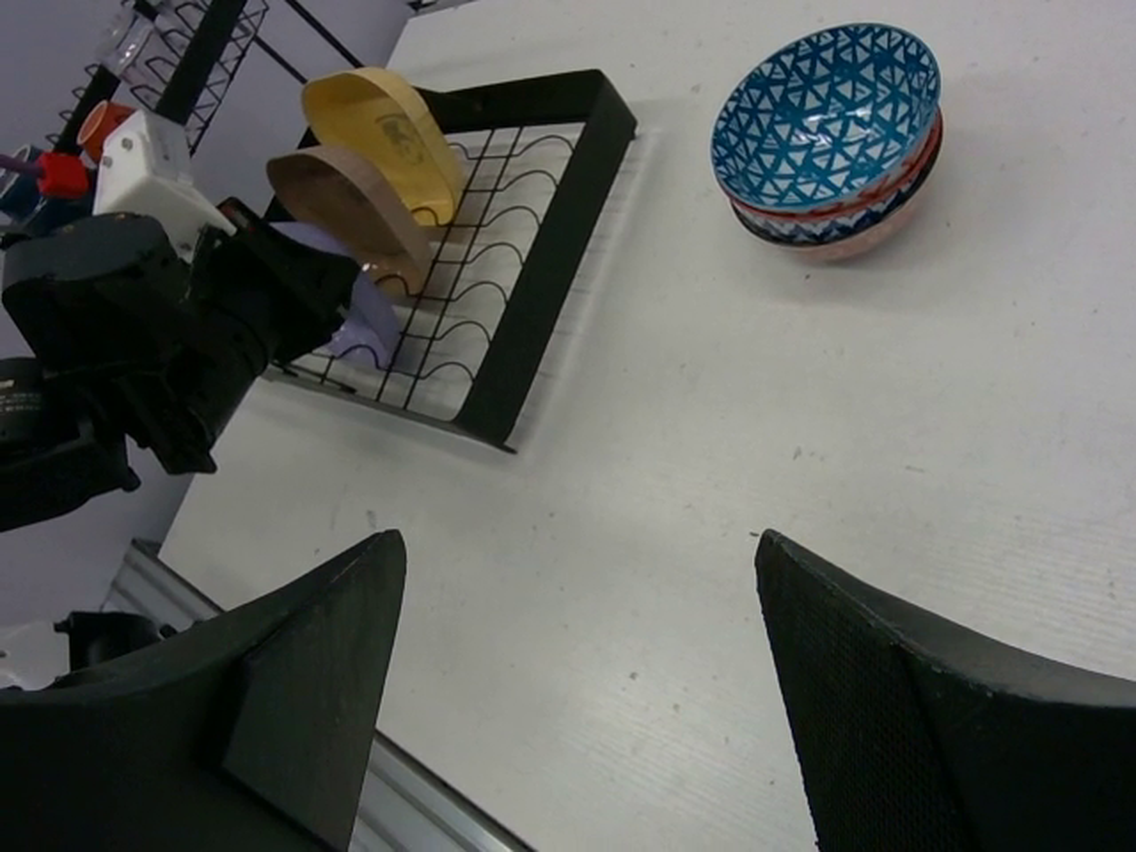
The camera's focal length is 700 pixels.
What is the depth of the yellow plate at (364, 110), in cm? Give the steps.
Physical size ≈ 14.6 cm
Edge pixels: (323, 78), (460, 191)
Apparent size = √((460 - 323)² + (191 - 78)²) = 178 px
Depth = focal length · physical size / apparent size = 700 · 14.6 / 178 = 57.4 cm
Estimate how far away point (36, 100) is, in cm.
62.7
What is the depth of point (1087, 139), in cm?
36.7
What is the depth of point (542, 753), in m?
0.421
